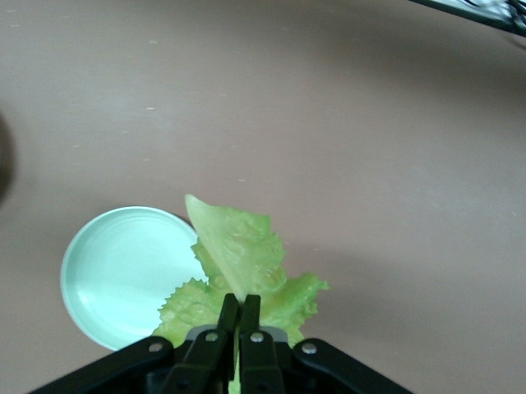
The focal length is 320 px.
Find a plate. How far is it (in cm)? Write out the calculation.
Pixel: (126, 260)
Edge pixels: (74, 322), (179, 219)
Size in the image = √((179 − 74)² + (322 − 219)²) = 147 px
Actual size ≈ 19.6 cm
Distance from the camera = focal length × actual size / size in the image = 320 × 19.6 / 147 = 42.7 cm
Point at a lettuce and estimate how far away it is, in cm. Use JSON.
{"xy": [240, 254], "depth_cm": 16.6}
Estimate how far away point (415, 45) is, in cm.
43.3
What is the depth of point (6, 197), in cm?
42.7
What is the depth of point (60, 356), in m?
0.44
